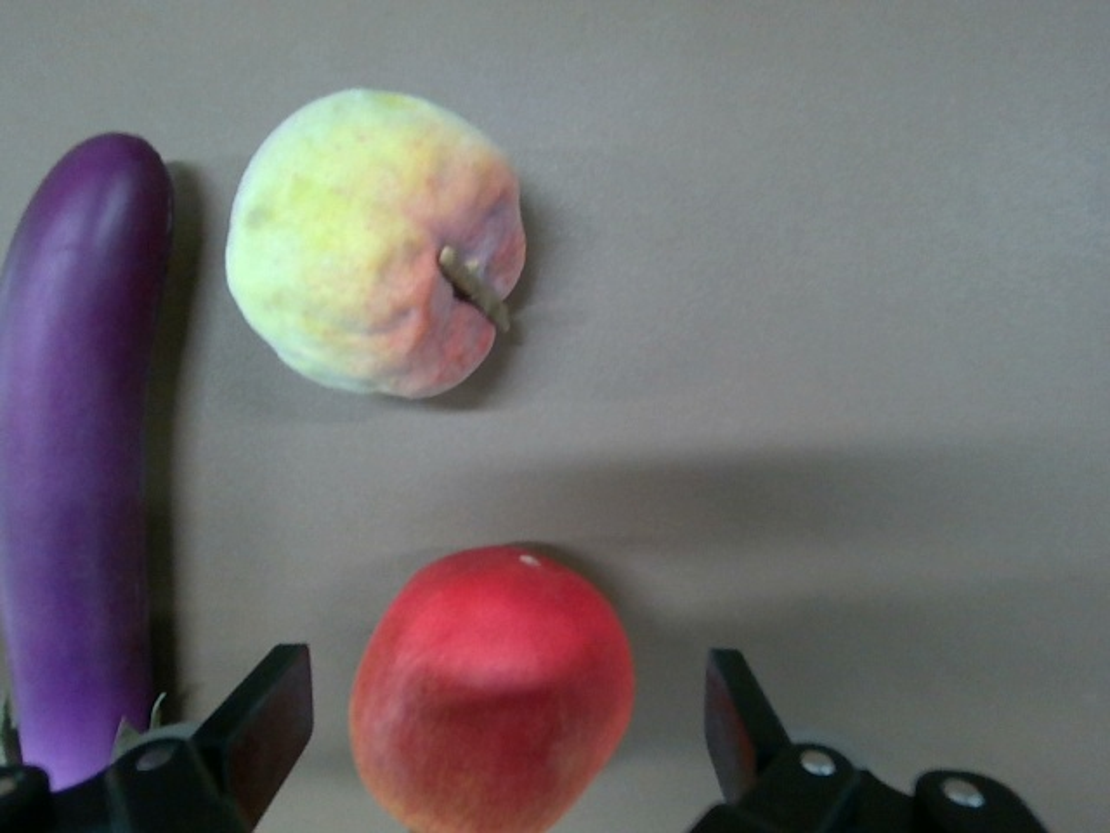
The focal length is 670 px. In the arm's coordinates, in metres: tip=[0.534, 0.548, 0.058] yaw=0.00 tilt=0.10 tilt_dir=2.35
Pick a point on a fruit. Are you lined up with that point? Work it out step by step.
Fruit: at (491, 695)
Where the gripper would land: (515, 663)
Gap right in the picture ~ -0.005 m
Gap up in the picture ~ -0.006 m
Picture right, in the arm's axes = (cos(yaw), sin(yaw)) = (cos(0.00), sin(0.00)) = (1.000, 0.000)
Picture up, in the arm's axes = (-sin(yaw), cos(yaw)) = (0.000, 1.000)
Move = gap right * picture right + gap up * picture up = -0.005 * (1.000, 0.000) + (-0.006) * (0.000, 1.000) = (-0.005, -0.006) m
New position = tip + move = (0.534, 0.548) + (-0.005, -0.006) = (0.529, 0.542) m
Length of the move = sqrt((-0.005)**2 + (-0.006)**2) = 0.008 m
Lined up (within 0.02 m)? 0.008 < 0.02, so yes
